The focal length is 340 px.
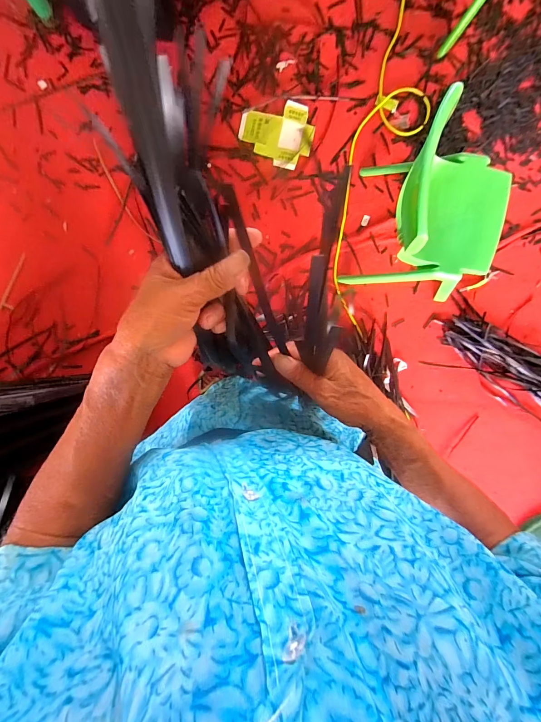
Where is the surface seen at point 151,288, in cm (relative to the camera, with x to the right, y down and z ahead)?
(-8.7, -5.3, 24.7)

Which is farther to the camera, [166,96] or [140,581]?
[166,96]

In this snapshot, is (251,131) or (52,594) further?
(251,131)

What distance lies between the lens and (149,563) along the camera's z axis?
0.182 metres

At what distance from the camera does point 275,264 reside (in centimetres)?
119.6

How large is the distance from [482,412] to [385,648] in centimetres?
123.8

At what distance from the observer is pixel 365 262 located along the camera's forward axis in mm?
1156

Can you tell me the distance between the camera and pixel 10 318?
122.3 centimetres

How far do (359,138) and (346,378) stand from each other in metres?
1.159

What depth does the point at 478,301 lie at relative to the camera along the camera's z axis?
1.179 meters

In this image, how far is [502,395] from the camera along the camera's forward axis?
1.159 metres

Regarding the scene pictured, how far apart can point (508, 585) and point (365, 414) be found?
0.473 ft

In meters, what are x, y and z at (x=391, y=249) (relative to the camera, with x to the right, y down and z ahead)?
(0.409, -0.377, 1.149)

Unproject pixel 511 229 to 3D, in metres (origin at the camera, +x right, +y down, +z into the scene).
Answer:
(0.836, -0.458, 1.179)

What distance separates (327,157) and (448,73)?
458mm

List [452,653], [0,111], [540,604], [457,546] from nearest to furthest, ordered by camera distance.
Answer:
[452,653]
[540,604]
[457,546]
[0,111]

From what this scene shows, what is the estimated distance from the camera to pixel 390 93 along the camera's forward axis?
1.113 m

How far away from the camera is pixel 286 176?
113.9 centimetres

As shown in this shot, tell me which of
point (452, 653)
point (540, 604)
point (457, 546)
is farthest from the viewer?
point (457, 546)

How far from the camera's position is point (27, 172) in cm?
115.2

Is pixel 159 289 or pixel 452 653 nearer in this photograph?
pixel 452 653

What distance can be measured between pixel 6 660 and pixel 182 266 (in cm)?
23.2

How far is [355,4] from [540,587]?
61.02 inches
